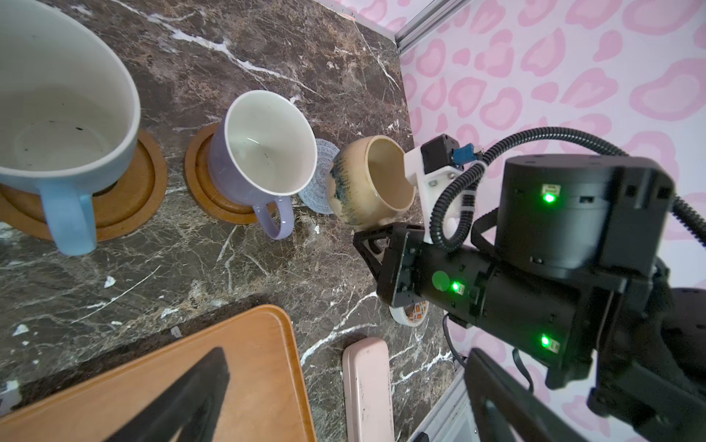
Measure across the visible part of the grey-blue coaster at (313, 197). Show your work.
Physical size ≈ 10.3 cm
Opposite edges: (314, 211), (322, 139)
Apparent size = √((322 − 314)² + (211 − 139)²) = 72 px
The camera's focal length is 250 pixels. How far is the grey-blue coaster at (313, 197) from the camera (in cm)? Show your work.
Depth = focal length × physical size / apparent size = 250 × 10.3 / 72 = 35.8 cm
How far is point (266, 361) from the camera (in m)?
0.279
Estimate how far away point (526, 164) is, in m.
0.141
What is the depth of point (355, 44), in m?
0.454
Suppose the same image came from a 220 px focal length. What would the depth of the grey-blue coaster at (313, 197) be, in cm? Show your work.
Depth = focal length × physical size / apparent size = 220 × 10.3 / 72 = 31.5 cm
